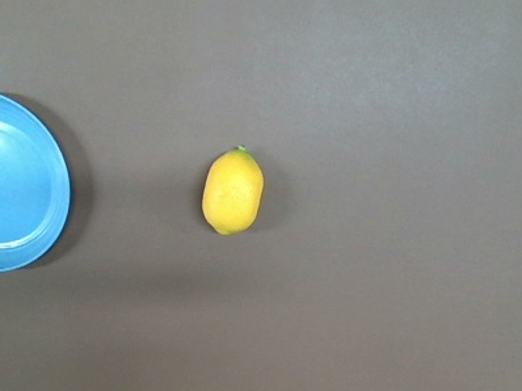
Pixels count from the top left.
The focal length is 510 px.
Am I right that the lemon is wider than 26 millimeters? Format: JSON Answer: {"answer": true}
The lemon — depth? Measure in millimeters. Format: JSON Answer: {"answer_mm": 507}
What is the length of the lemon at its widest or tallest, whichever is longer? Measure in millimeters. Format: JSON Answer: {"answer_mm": 92}
